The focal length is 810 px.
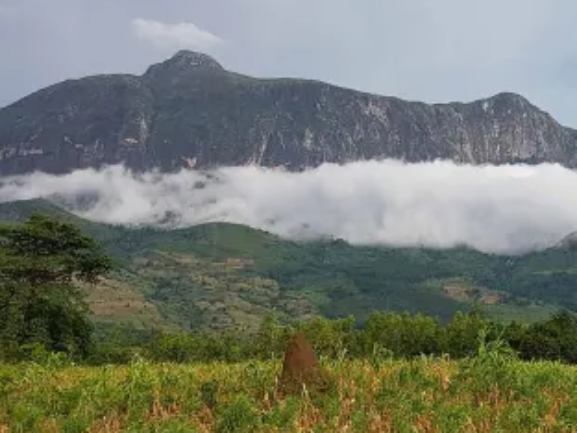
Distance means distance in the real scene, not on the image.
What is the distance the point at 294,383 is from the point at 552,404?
3.80 metres

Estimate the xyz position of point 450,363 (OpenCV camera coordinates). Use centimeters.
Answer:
(320, 292, 1588)

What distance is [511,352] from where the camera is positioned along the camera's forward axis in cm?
1489

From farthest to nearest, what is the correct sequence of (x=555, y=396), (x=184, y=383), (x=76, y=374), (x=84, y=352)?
(x=84, y=352) → (x=76, y=374) → (x=184, y=383) → (x=555, y=396)

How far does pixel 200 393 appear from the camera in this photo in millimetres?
12515

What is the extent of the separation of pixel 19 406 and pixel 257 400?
9.98 feet

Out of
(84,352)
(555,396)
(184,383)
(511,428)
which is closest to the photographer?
(511,428)

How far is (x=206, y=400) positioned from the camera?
12049 mm

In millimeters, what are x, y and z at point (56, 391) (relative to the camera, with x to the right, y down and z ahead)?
(-3329, 2591, 13053)

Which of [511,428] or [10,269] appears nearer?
[511,428]

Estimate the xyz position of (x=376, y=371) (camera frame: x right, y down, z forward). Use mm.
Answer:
(1498, 2617, 13792)

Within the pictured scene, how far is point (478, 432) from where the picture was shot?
8671mm

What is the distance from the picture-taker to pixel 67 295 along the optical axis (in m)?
64.4

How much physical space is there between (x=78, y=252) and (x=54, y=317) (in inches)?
285

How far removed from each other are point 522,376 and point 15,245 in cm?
6228

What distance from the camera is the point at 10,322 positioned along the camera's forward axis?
61510 millimetres

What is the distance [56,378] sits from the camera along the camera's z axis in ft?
52.0

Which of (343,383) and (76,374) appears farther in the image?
(76,374)

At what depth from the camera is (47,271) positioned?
223ft

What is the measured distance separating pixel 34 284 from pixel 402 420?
61496mm

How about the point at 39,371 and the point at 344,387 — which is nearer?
the point at 344,387

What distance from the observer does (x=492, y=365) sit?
42.5 feet

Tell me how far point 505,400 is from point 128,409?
5068mm
